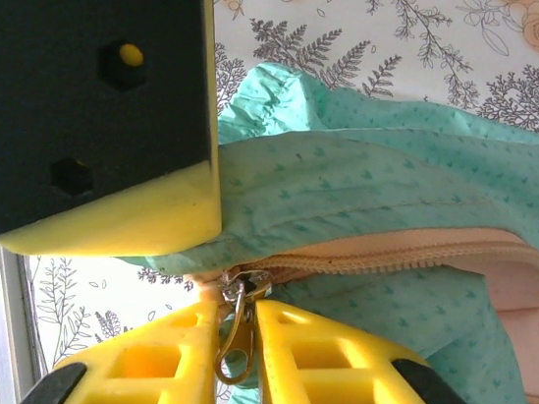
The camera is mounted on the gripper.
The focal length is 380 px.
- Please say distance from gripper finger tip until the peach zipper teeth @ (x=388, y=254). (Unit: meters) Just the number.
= 0.041
